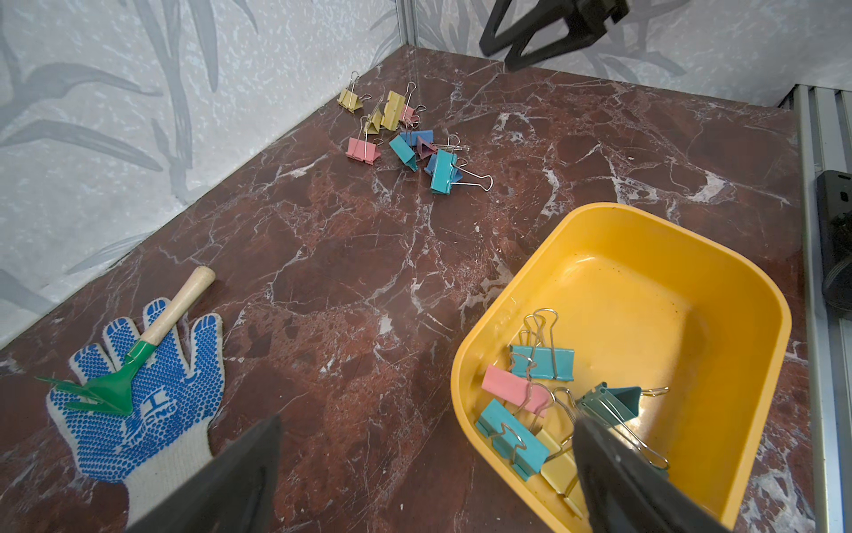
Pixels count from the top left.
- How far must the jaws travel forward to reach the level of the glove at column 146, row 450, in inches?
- 3.9 inches or so.
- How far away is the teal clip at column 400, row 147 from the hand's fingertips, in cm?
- About 39.6 centimeters.
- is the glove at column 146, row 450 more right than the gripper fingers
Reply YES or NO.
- NO.
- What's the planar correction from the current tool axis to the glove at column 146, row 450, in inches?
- Move 9.3 inches to the left and 6.3 inches down.
